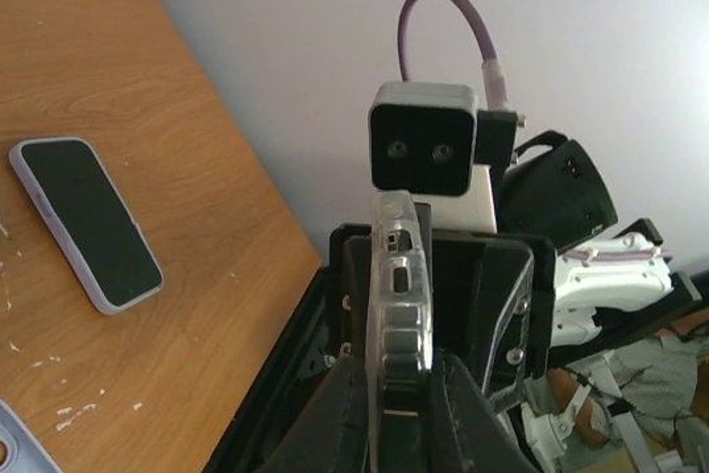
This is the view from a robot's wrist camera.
Question: The phone, length end to end, in centimeters? Roughly is fine.
Answer: roughly 15cm

